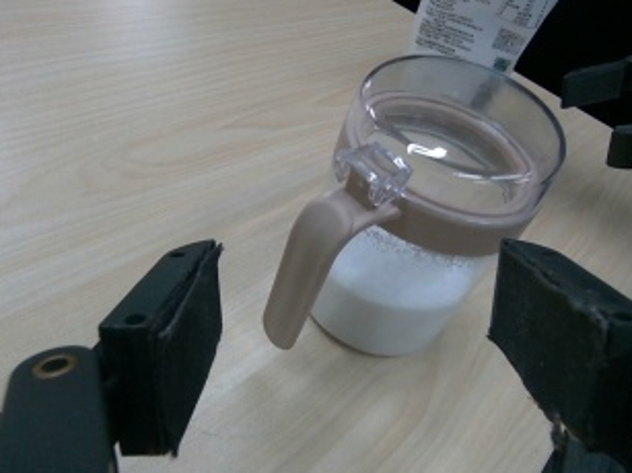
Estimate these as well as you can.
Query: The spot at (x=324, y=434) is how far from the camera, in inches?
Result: 7.1 in
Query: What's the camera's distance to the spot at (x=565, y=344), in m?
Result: 0.075 m
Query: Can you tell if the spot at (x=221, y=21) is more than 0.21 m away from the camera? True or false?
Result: true
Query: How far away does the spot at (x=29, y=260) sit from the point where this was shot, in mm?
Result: 205 mm
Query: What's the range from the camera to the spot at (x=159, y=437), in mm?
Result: 71 mm
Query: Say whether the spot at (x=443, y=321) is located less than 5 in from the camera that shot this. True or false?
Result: false
